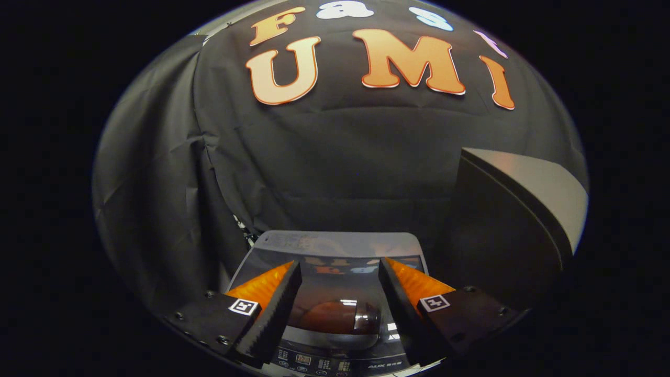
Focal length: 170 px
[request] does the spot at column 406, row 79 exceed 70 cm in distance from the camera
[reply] no
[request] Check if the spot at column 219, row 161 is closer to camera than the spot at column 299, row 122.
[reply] no
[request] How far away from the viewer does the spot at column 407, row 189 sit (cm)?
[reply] 58.9 cm
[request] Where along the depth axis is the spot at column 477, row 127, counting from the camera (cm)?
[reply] 41.7 cm
